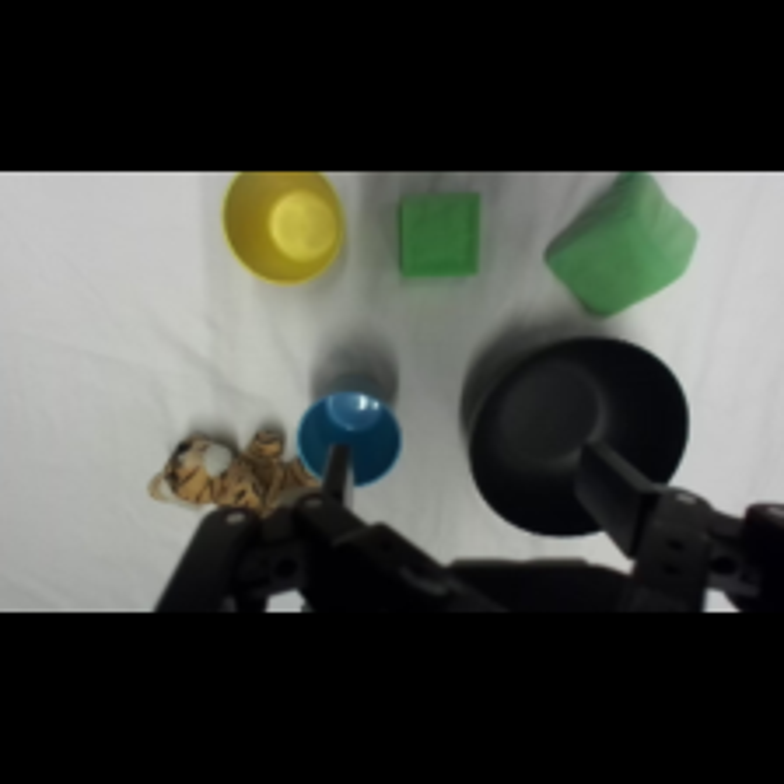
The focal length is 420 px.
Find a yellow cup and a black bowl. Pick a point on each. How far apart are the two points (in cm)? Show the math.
Yellow cup: at (285, 225), depth ≈ 34.4 cm
Black bowl: at (530, 435), depth ≈ 40.5 cm
Difference across the image ≈ 28.1 cm
Depth difference = 40.5 - 34.4 = 6.1 cm
Total distance = √(difference across the image² + depth difference²) = √(28.1² + 6.1²) = 28.8 cm
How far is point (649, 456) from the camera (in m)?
0.367
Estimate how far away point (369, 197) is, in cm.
34.1
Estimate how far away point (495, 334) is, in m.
0.377
